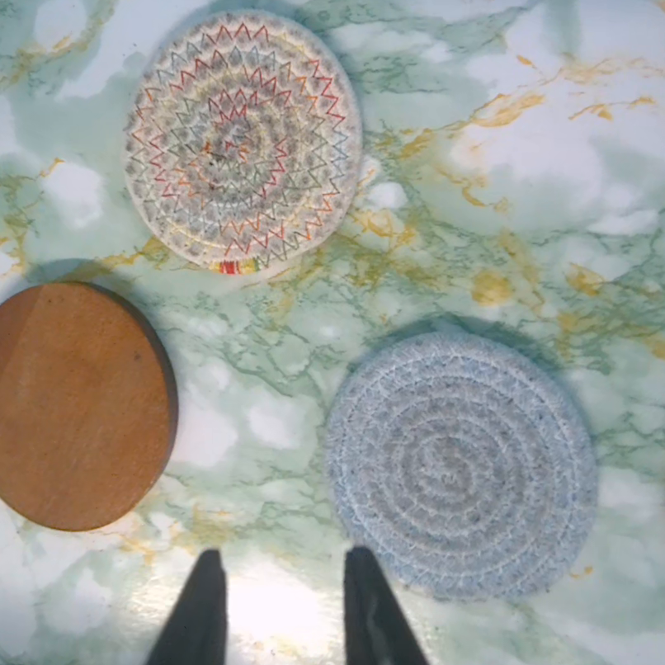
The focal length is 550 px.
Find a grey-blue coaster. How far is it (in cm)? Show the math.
Pixel: (460, 456)
Endpoints: (327, 465), (596, 465)
Size in the image = 596 − 327 = 269 px
Physical size ≈ 10.3 cm
Distance = focal length × physical size / size in the image = 550 × 10.3 / 269 = 21.1 cm
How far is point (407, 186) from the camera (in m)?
0.231
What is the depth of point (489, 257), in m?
0.224
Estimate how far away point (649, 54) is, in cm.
21.0
